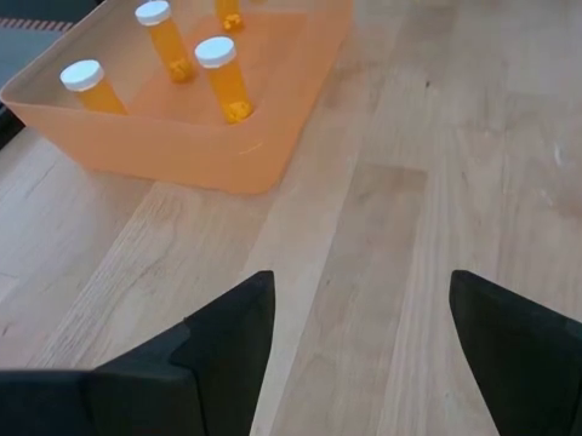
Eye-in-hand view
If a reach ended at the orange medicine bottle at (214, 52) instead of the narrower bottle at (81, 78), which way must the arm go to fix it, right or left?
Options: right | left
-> left
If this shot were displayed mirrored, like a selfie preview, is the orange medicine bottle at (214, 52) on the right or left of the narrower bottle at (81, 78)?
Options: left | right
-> left
